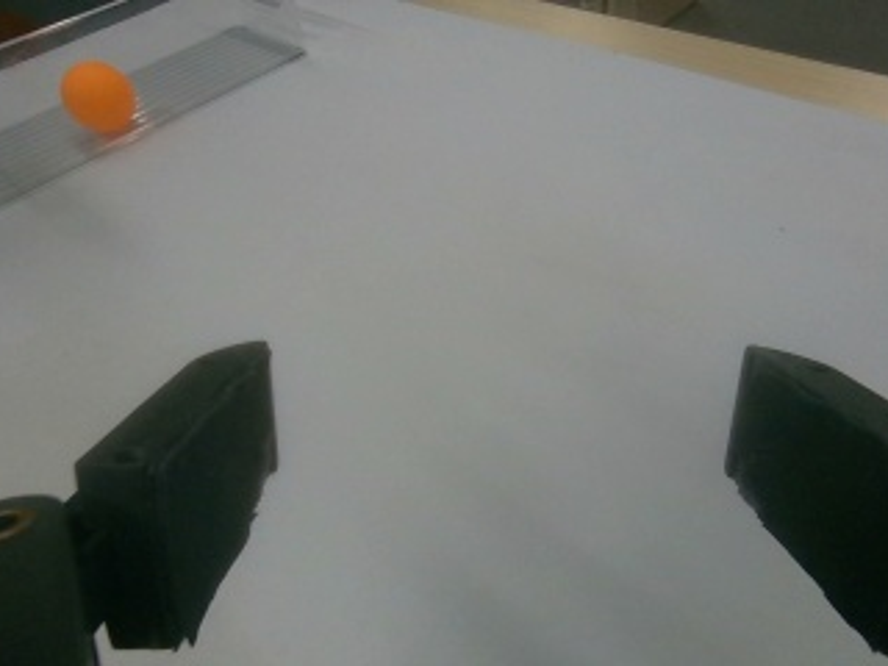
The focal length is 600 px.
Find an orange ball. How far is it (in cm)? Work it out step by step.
Pixel: (98, 90)
Edge pixels: (98, 62), (98, 131)
Size in the image = 131 - 62 = 69 px
Real size ~ 4.0 cm
Distance = focal length * real size / size in the image = 600 * 4.0 / 69 = 34.8 cm
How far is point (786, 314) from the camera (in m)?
0.236
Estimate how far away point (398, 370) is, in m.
0.235
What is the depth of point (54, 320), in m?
0.271
